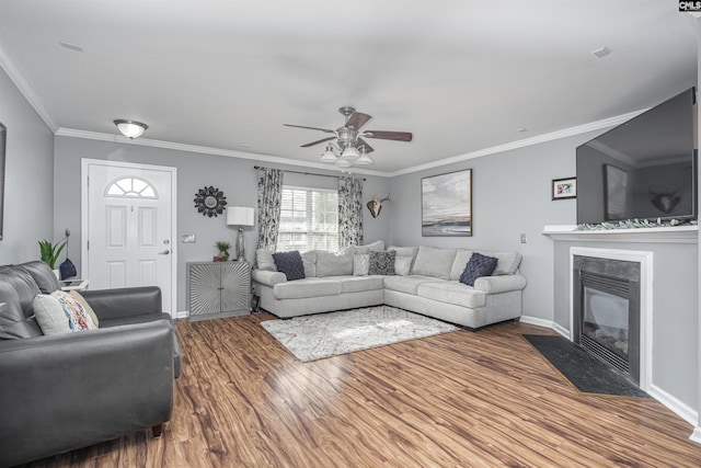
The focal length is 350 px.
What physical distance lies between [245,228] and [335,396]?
3556 millimetres

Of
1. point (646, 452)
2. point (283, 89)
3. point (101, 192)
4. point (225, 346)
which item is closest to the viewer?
point (646, 452)

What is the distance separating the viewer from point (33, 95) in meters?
3.19

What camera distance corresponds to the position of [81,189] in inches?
173

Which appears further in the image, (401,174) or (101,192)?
(401,174)

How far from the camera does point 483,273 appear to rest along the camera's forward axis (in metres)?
4.56

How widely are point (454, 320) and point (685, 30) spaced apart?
3.36 meters

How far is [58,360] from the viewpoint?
66.3 inches

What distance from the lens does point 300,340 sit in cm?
387

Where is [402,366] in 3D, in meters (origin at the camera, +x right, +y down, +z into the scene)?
(0.47, 1.20, 3.16)

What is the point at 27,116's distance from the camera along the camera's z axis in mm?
3174

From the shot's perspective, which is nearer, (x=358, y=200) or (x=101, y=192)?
(x=101, y=192)

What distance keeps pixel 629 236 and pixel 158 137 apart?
5.32 m

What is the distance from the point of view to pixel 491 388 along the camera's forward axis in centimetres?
271

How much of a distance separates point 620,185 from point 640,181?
279 millimetres

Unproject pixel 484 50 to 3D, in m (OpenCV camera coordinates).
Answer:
(0.94, -1.28, 2.44)

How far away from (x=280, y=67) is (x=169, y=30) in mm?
781

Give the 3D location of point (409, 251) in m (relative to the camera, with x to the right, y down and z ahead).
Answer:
(1.04, 0.31, 6.15)

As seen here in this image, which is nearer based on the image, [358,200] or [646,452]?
[646,452]

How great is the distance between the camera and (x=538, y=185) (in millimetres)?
4613

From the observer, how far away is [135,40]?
7.58 feet

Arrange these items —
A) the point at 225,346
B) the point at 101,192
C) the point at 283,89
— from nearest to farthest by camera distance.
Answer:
1. the point at 283,89
2. the point at 225,346
3. the point at 101,192

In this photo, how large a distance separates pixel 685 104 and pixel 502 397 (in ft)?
7.97
